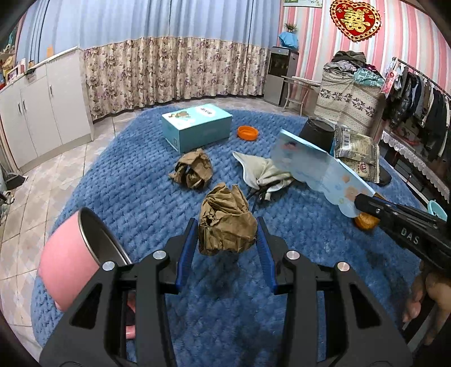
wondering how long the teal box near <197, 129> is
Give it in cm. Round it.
12 centimeters
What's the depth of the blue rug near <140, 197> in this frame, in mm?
191 millimeters
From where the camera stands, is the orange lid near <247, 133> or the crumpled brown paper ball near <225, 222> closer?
the crumpled brown paper ball
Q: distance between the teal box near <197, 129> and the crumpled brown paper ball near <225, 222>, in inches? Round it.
8 inches
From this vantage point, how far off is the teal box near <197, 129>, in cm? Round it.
27 centimeters
